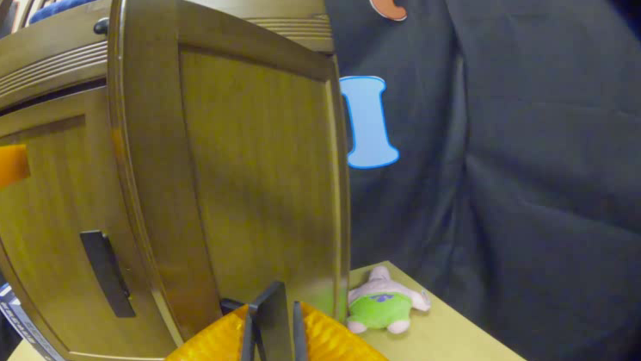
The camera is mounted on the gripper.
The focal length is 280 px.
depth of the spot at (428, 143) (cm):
86.4
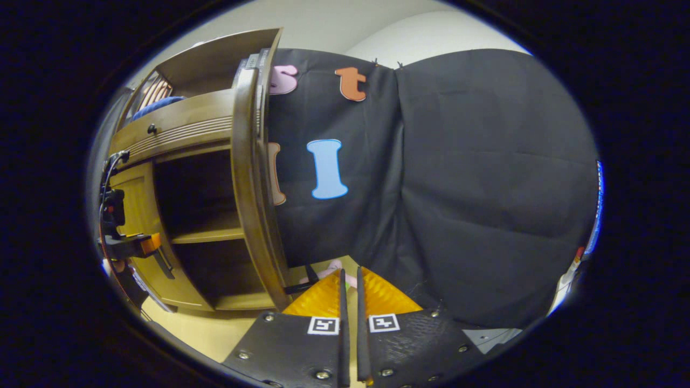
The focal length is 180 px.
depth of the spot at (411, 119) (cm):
77.7
